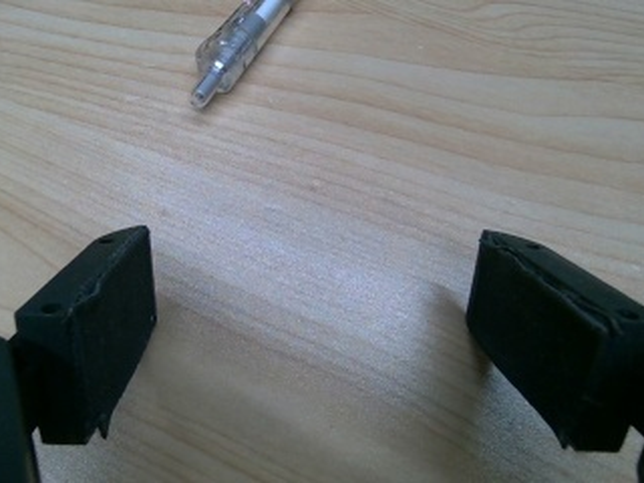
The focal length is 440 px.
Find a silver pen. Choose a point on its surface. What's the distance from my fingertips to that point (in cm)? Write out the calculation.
Where the fingertips would meet: at (309, 266), depth ≈ 11.2 cm
Silver pen: at (226, 53), depth ≈ 13.1 cm
Ahead = object depth - fingertip depth = 13.1 - 11.2 = 1.9 cm
Right of the fingertips ≈ -2.3 cm
Down from the fingertips ≈ -6.3 cm
Distance = √(ahead² + right² + down²) = √(1.9² + (-2.3)² + (-6.3)²) = 7.0 cm
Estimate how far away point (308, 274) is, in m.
0.11
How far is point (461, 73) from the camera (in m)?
0.14
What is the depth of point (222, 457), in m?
0.09
